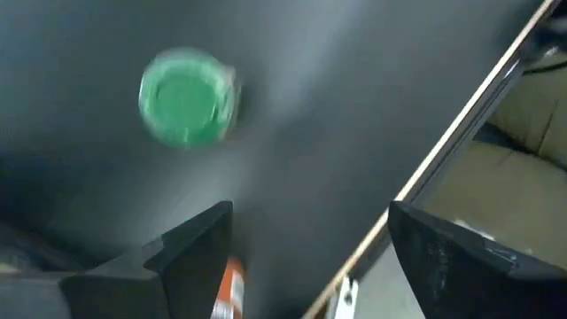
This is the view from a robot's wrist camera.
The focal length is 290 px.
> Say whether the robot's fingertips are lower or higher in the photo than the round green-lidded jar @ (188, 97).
lower
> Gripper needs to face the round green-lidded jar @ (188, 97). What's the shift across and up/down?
left 5.7 cm, then up 3.7 cm
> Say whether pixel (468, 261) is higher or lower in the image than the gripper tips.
lower
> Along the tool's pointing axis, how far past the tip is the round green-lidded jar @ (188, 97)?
approximately 4.2 cm
